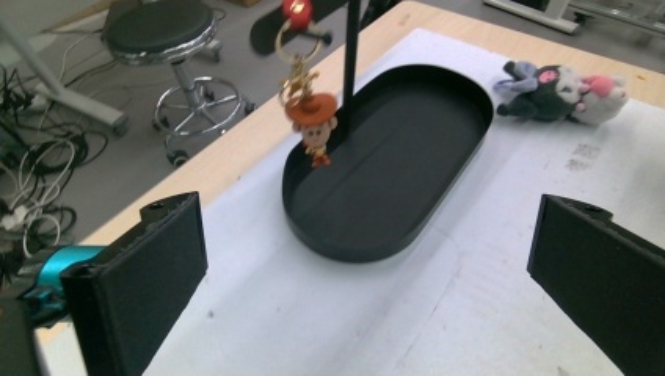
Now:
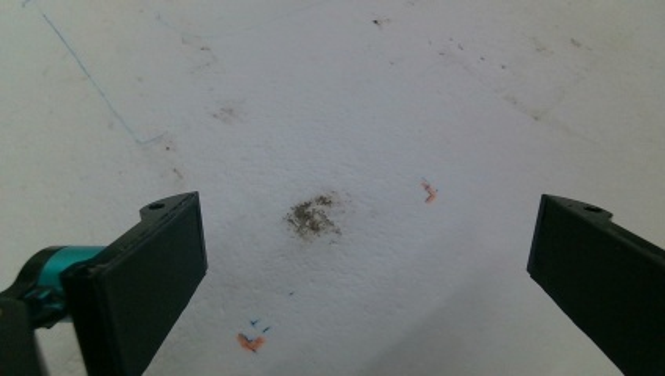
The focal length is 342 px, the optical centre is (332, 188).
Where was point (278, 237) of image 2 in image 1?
out of view
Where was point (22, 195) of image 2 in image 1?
out of view
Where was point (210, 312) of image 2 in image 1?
out of view
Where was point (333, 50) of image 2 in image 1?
out of view
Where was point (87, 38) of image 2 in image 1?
out of view
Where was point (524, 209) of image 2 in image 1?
out of view
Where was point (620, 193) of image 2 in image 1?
out of view
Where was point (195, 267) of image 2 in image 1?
on the gripper
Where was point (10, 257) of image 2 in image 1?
out of view
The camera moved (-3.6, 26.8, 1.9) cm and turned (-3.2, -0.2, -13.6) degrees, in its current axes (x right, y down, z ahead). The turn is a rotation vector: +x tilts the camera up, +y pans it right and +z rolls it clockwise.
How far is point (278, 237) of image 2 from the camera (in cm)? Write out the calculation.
Match in image 1: out of view, so can't triangulate
Depth by eye ≈ 14.0 cm
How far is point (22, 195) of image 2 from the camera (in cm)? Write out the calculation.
Match in image 1: out of view, so can't triangulate
Depth by eye ≈ 13.9 cm
